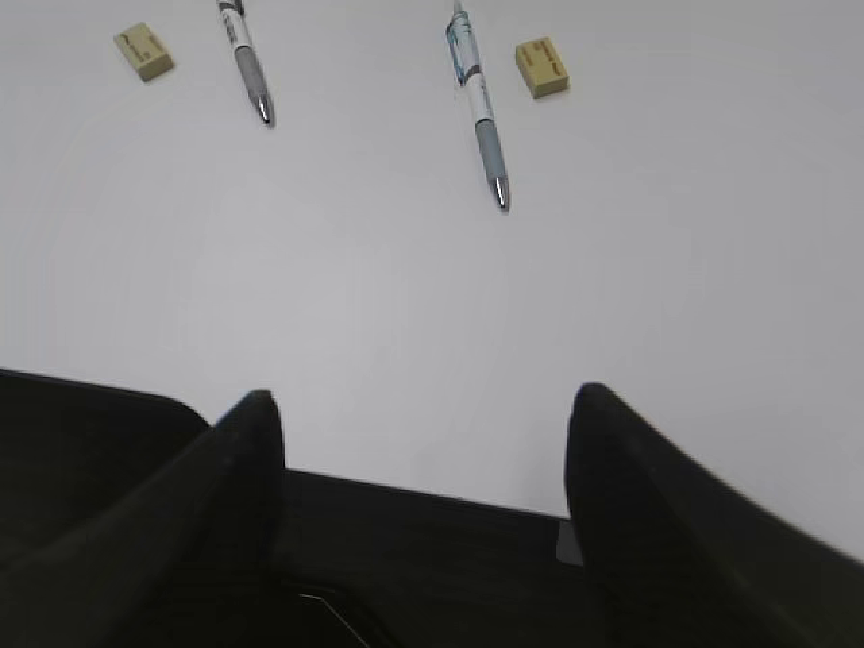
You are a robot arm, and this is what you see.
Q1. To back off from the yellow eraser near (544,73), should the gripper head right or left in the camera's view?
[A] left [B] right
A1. A

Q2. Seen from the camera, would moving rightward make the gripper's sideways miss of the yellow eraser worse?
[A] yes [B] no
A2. B

